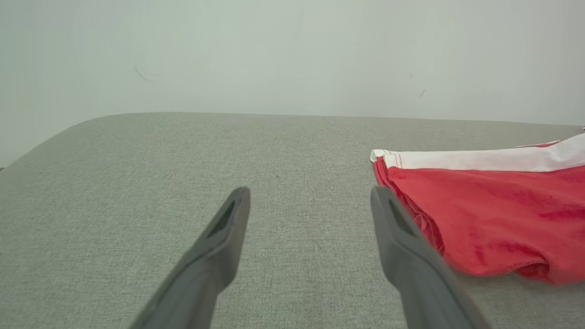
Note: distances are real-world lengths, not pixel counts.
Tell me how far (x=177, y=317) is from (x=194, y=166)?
25.6cm

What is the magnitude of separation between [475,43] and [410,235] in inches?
25.53

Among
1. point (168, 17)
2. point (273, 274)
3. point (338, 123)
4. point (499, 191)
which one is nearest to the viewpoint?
point (273, 274)

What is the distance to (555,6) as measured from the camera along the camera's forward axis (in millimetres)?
553

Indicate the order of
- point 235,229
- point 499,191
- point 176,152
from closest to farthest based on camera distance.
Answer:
1. point 235,229
2. point 499,191
3. point 176,152

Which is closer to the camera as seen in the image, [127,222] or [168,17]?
[127,222]

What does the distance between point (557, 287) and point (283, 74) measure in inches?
20.56

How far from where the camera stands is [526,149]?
27.4 cm

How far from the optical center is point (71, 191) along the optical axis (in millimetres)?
275

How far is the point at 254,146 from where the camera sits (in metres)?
0.345

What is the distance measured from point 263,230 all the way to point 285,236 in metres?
0.018

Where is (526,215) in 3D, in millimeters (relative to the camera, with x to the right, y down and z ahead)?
(188, 41, 229)

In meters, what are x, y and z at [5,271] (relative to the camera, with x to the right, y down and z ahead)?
(-0.196, 0.073, 0.200)

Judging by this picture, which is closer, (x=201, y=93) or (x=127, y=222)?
(x=127, y=222)

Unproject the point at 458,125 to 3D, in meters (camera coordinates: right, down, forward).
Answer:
(0.243, -0.057, 0.437)

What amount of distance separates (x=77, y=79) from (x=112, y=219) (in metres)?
0.477

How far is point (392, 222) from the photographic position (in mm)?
84

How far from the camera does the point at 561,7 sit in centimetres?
55.3

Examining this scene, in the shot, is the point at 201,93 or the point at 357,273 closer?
the point at 357,273

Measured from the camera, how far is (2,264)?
205 mm

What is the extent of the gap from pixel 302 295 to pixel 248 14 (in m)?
0.512

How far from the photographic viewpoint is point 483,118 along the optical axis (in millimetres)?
645

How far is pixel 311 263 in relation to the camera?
0.206 meters
